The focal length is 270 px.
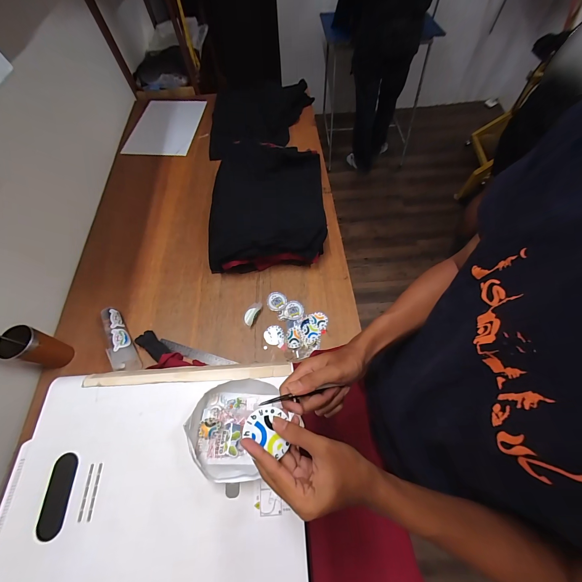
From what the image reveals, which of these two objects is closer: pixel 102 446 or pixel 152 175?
pixel 102 446

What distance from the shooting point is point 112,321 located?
0.748 m

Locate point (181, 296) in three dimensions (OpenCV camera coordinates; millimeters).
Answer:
(-342, 18, 836)

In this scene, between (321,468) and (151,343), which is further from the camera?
(151,343)

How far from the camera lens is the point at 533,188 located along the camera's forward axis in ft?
0.828

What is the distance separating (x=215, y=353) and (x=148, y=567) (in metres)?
0.417

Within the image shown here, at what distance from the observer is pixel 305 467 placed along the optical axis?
0.946 feet

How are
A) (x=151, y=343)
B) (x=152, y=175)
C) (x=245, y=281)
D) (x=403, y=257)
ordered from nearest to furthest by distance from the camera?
(x=151, y=343)
(x=245, y=281)
(x=152, y=175)
(x=403, y=257)

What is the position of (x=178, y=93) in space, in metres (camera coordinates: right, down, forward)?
(-0.573, -1.005, 1.354)

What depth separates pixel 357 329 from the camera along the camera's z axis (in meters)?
0.778

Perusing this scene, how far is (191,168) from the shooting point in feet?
3.722

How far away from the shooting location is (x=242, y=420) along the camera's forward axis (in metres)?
0.502

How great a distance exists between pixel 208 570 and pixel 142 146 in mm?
1376

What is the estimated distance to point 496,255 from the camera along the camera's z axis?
11.62 inches

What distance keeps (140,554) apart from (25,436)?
49.6 centimetres

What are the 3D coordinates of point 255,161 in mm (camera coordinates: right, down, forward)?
(-130, -477, 984)

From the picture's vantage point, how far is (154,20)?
1.616 metres

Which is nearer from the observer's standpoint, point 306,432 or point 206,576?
point 306,432

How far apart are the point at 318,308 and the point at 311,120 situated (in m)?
0.982

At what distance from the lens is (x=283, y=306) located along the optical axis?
80.0 cm

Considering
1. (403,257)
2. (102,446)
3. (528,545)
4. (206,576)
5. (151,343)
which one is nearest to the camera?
(528,545)

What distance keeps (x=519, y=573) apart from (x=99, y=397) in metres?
0.668

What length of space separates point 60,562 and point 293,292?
2.274 ft
